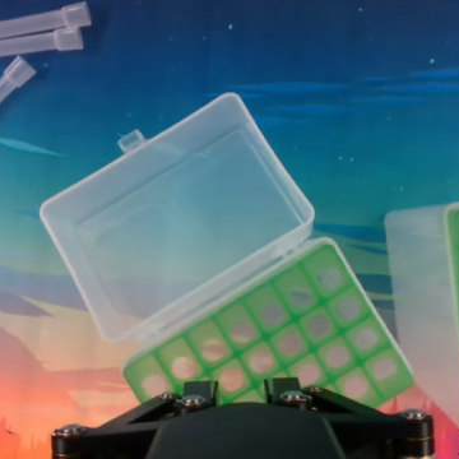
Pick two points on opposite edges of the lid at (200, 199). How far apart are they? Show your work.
Real size ≈ 16.7 cm
Edge pixels: (76, 280), (273, 153)
Size in the image = √((273 − 76)² + (280 − 153)²) = 234 px
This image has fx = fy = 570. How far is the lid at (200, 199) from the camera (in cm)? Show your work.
Distance = focal length × real size / size in the image = 570 × 16.7 / 234 = 40.7 cm
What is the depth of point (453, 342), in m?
0.304
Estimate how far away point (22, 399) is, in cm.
41.4
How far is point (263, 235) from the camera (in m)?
0.418
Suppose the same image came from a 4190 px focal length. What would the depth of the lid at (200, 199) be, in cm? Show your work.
Distance = focal length × real size / size in the image = 4190 × 16.7 / 234 = 299.0 cm
